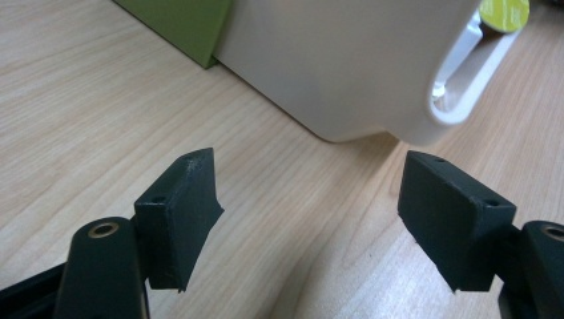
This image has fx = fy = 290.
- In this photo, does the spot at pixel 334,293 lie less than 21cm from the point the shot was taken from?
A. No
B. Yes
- B
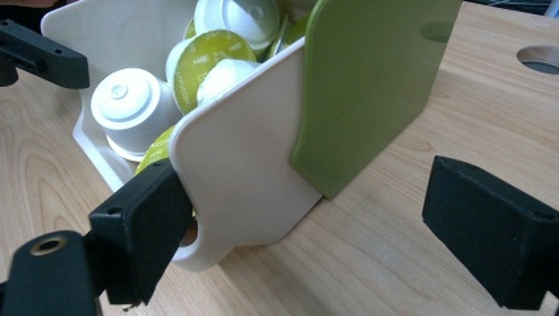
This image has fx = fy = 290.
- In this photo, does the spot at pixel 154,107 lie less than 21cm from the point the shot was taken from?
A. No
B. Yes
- B
